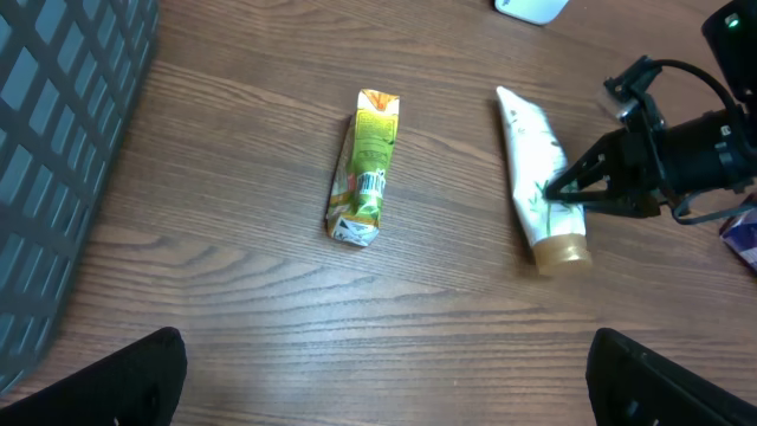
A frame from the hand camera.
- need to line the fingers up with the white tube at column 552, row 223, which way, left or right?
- Right, I think.
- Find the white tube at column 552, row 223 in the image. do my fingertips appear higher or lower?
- The fingertips are lower in the image.
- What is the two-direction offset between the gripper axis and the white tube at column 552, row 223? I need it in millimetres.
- Move 168 mm right and 100 mm down.
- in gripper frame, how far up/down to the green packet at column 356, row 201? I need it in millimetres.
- It's 55 mm down in the gripper's frame.
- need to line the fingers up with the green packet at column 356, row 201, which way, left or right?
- Left, I think.
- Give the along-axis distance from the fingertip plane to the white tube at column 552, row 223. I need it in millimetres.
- Around 260 mm to go.
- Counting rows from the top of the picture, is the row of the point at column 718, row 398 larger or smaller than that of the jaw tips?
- The row number is larger for the point at column 718, row 398.
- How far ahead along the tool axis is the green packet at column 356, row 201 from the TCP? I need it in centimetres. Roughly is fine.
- Roughly 21 cm ahead of the tips.
